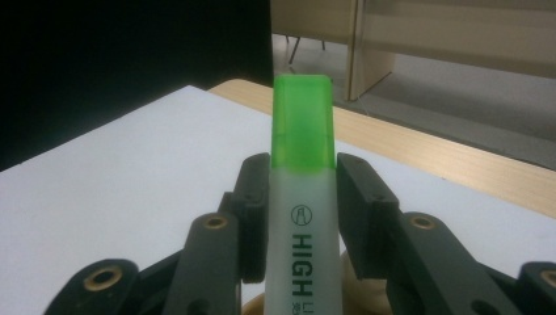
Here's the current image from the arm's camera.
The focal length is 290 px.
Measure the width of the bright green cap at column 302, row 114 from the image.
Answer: Maybe 1.9 cm.
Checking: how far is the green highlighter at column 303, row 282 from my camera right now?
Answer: The camera is 7.4 cm from the green highlighter at column 303, row 282.
